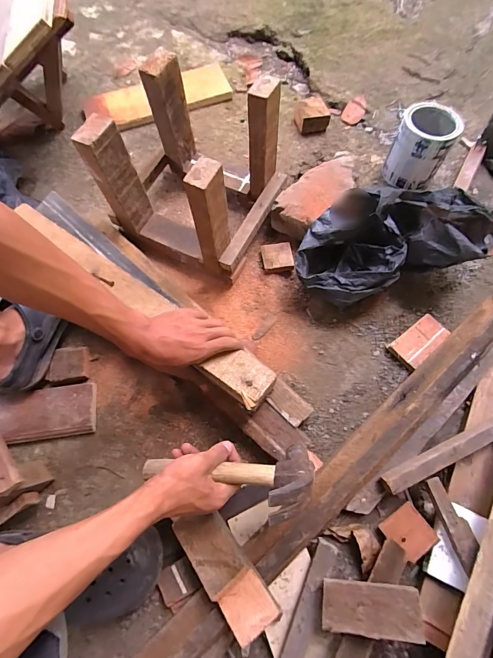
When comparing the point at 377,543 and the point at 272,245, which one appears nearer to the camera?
the point at 377,543

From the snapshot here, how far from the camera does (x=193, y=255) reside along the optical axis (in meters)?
0.671

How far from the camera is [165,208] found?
2.532 feet

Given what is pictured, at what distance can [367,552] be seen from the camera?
511 mm

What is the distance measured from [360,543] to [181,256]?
0.567 meters

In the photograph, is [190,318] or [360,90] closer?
[190,318]

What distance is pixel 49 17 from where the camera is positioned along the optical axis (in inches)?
22.48

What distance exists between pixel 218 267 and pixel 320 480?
0.399 metres

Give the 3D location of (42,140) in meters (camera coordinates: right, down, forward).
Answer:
(-0.488, -0.451, 0.845)

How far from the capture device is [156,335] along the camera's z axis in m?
0.472

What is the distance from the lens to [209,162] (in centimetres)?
48.9

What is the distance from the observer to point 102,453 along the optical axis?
0.596m

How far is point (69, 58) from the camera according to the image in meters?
0.950

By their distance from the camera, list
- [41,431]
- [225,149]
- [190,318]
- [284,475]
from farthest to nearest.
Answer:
1. [225,149]
2. [41,431]
3. [190,318]
4. [284,475]

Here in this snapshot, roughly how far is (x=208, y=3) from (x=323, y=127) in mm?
585

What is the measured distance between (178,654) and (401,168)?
35.37 inches

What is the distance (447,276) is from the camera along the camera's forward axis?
2.253 ft

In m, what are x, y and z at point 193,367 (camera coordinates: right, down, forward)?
(-0.077, 0.056, 0.514)

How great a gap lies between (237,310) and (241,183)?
0.268m

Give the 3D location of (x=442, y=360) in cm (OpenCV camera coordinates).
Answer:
(31.4, 5.0, 56.5)

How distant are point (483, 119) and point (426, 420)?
2.523ft

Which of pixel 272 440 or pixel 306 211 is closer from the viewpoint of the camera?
pixel 272 440

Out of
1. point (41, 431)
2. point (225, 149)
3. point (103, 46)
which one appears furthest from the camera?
point (103, 46)
